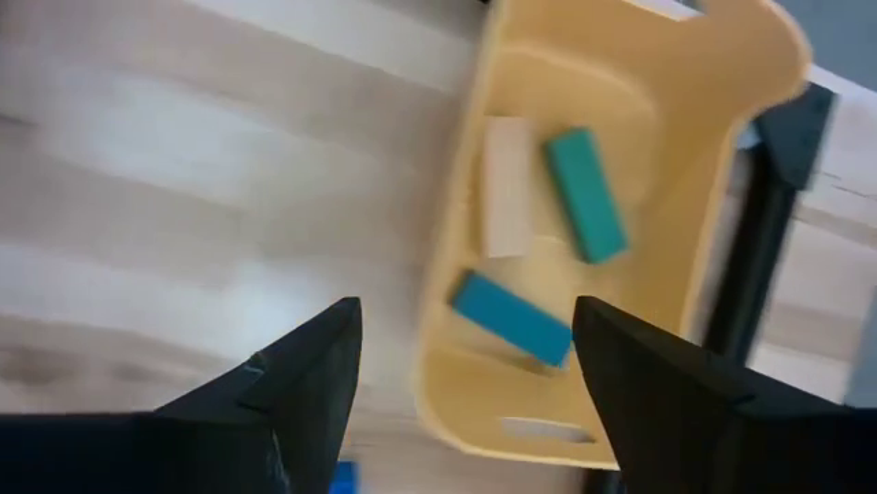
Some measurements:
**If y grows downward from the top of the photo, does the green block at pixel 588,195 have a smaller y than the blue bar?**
yes

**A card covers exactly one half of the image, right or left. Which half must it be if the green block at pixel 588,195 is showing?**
left

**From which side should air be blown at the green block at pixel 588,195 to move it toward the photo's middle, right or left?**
right

